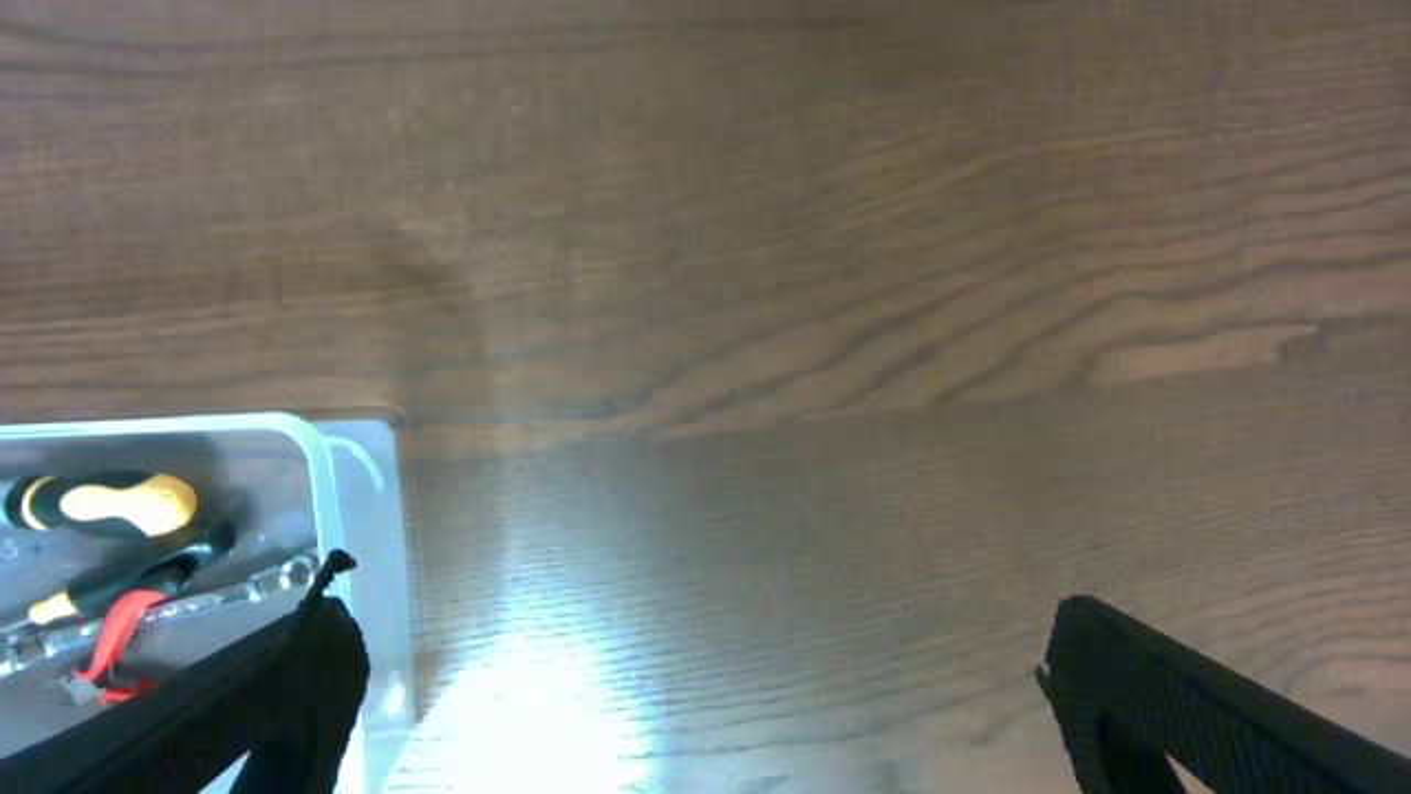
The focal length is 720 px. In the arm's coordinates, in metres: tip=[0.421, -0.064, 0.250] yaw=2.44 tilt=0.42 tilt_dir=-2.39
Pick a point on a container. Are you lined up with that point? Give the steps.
Container: at (287, 473)
Going straight down, the gripper lands at: (674, 458)
Gap right in the image ~ -0.189 m
Gap up in the image ~ -0.008 m
Image right, in the arm's axes = (cos(yaw), sin(yaw)) = (cos(2.44), sin(2.44)) = (-0.764, 0.645)
Image up, in the arm's axes = (-sin(yaw), cos(yaw)) = (-0.645, -0.764)
Move = gap right * image right + gap up * image up = -0.189 * (-0.764, 0.645) + (-0.008) * (-0.645, -0.764) = (0.150, -0.116) m
Goal = tip + move = (0.421, -0.064) + (0.150, -0.116) = (0.571, -0.180) m
Distance to move = sqrt(0.150**2 + (-0.116)**2) = 0.190 m
Lined up (within 0.02 m)? 0.190 >= 0.02, so no
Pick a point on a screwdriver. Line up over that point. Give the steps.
Screwdriver: at (124, 506)
Going straight down, the gripper lands at: (674, 458)
Gap right in the image ~ -0.247 m
Gap up in the image ~ -0.019 m
Image right, in the arm's axes = (cos(yaw), sin(yaw)) = (cos(2.44), sin(2.44)) = (-0.764, 0.645)
Image up, in the arm's axes = (-sin(yaw), cos(yaw)) = (-0.645, -0.764)
Move = gap right * image right + gap up * image up = -0.247 * (-0.764, 0.645) + (-0.019) * (-0.645, -0.764) = (0.201, -0.145) m
Goal = tip + move = (0.421, -0.064) + (0.201, -0.145) = (0.622, -0.209) m
Distance to move = sqrt(0.201**2 + (-0.145)**2) = 0.248 m
Lined up before the move (within 0.02 m)? 0.248 >= 0.02, so no
